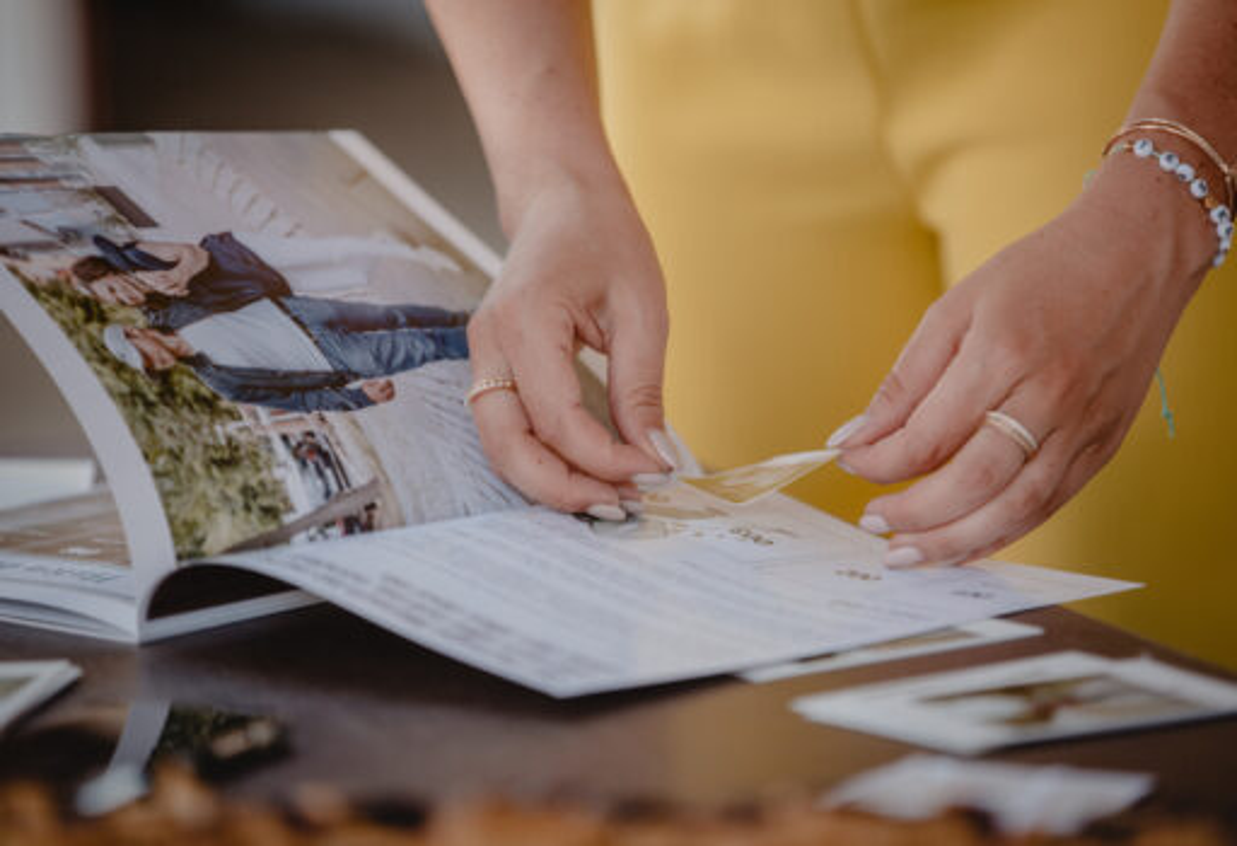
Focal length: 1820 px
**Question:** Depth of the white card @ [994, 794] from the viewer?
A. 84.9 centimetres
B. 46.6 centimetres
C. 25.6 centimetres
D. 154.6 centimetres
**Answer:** B

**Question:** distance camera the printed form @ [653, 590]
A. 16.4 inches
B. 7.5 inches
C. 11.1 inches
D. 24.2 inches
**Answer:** D

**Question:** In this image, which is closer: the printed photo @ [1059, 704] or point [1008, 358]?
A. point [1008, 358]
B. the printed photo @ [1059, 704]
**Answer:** B

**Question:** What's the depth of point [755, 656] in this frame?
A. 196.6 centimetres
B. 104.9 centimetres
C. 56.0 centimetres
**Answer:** C

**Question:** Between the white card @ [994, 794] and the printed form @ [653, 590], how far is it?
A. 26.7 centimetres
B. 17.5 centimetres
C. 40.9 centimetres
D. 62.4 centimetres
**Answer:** B

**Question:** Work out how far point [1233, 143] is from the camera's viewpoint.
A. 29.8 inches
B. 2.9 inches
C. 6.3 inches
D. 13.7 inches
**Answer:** A

